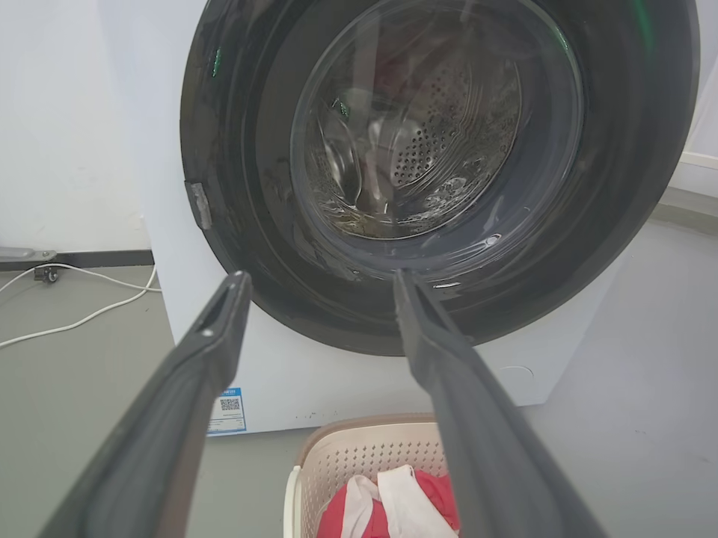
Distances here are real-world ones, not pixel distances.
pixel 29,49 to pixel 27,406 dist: 74.5 centimetres.
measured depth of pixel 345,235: 46.6 centimetres.
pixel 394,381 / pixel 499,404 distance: 54.9 centimetres.
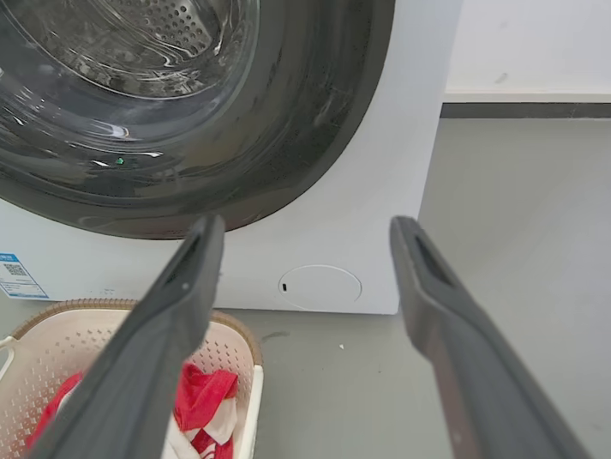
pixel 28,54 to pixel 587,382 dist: 78.7 centimetres.
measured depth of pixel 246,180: 41.1 centimetres.
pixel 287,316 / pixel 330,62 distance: 45.0 centimetres.
